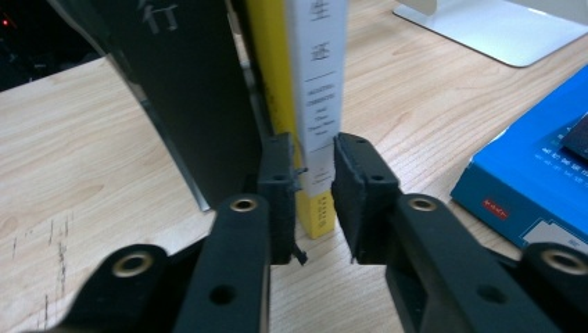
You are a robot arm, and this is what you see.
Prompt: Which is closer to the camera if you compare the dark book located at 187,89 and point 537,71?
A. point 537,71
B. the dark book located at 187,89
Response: B

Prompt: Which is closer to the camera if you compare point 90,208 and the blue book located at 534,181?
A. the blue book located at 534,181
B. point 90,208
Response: A

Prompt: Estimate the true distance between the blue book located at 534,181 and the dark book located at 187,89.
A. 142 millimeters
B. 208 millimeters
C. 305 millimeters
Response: A

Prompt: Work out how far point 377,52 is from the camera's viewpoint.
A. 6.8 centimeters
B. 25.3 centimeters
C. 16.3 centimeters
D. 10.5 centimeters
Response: B

